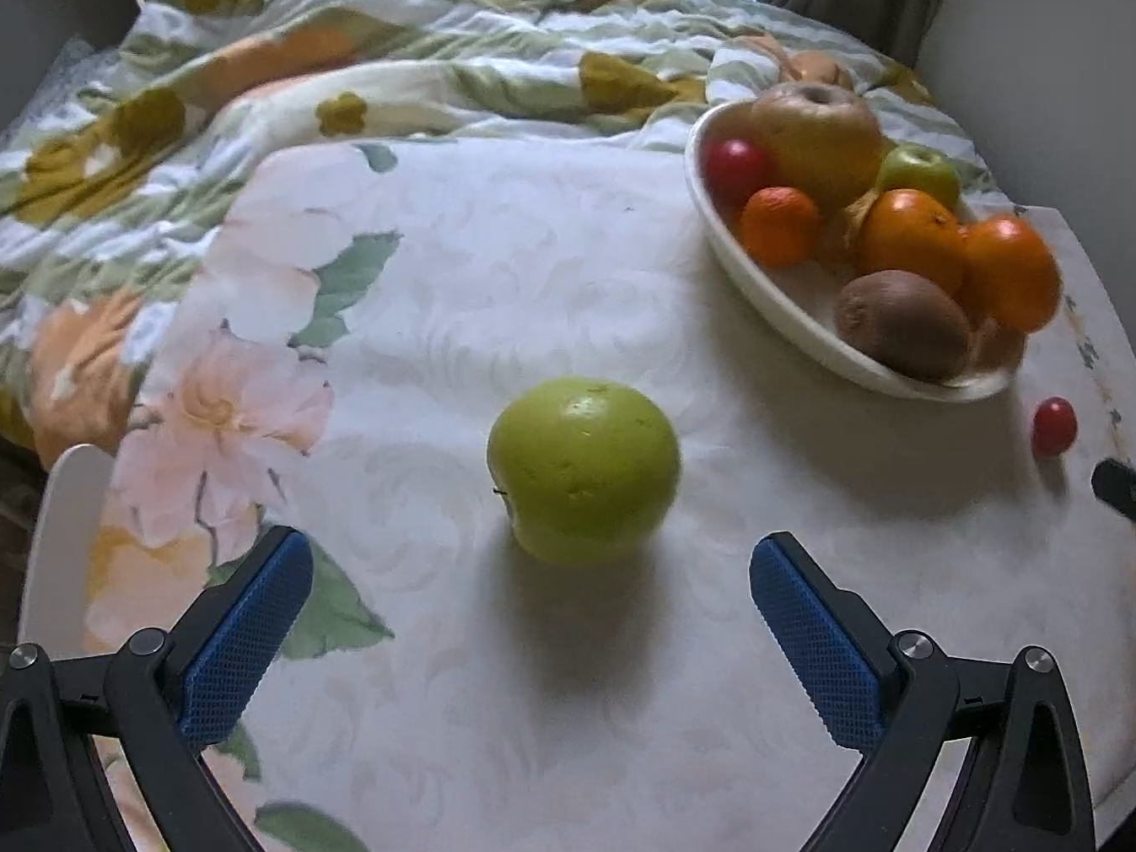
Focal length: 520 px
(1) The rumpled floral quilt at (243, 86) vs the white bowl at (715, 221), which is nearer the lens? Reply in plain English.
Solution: Comparing the rumpled floral quilt at (243, 86) with the white bowl at (715, 221), the nearer to the camera is the white bowl.
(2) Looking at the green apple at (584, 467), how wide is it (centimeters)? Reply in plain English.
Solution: To grasp the green apple at (584, 467), the gripper must open about 4.9 centimeters.
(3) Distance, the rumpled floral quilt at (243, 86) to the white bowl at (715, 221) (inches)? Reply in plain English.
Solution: From the rumpled floral quilt at (243, 86) to the white bowl at (715, 221) it is 29.1 inches.
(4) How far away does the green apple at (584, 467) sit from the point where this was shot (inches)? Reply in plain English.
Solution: The green apple at (584, 467) sits 4.9 inches from the camera.
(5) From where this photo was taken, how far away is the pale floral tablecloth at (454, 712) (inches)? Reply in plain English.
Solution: In this image, the depth of the pale floral tablecloth at (454, 712) is roughly 5.3 inches.
